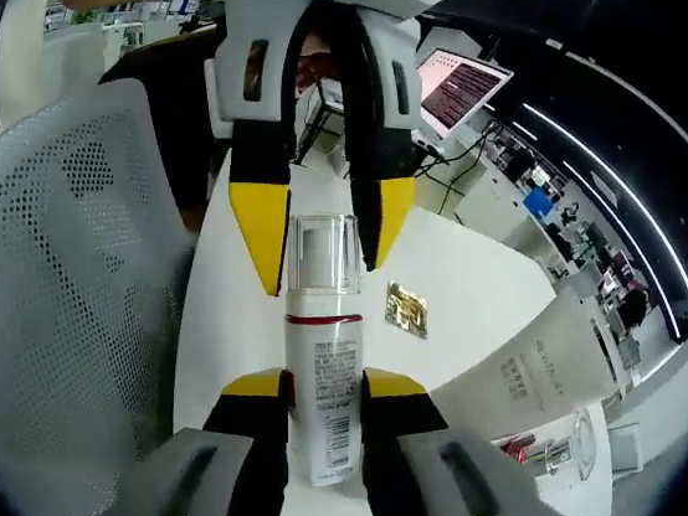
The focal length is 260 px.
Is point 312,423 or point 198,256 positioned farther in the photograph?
point 198,256

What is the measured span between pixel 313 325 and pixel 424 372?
0.22 m

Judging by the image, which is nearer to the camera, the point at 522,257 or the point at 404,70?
the point at 404,70

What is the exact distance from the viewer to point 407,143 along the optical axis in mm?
107

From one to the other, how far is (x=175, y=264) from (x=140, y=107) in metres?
0.14

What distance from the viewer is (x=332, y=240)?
0.10 meters

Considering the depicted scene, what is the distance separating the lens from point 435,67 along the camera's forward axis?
539 millimetres

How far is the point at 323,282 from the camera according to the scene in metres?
0.10

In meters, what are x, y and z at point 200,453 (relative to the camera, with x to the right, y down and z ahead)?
(-0.036, 0.051, 0.046)

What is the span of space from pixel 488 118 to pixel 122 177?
588.7cm

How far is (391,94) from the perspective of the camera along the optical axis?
3.74 inches

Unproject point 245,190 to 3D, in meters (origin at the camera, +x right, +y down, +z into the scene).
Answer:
(-0.034, -0.024, 0.084)

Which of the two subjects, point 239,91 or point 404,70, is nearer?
point 239,91

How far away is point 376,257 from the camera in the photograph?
0.412ft

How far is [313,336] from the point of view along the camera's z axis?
9.3 centimetres

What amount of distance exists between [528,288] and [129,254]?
86.3 centimetres

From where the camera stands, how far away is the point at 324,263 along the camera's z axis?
0.10 meters
